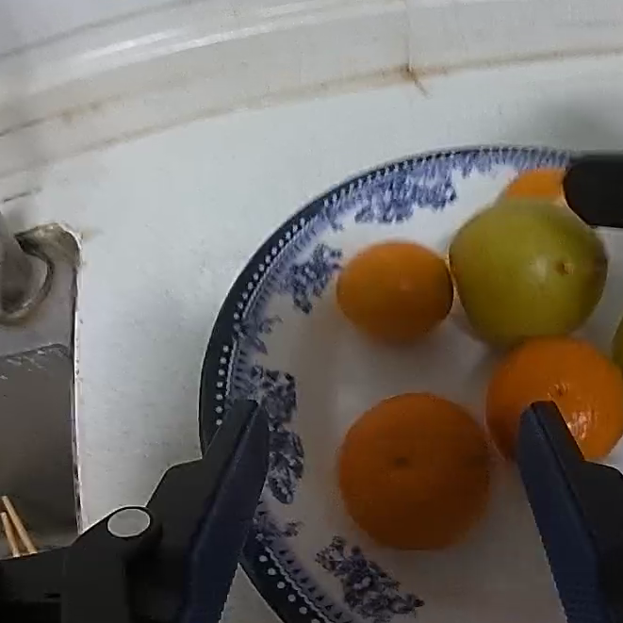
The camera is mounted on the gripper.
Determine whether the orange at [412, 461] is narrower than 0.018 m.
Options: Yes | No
No
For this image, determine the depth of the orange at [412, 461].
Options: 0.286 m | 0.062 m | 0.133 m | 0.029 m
0.133 m
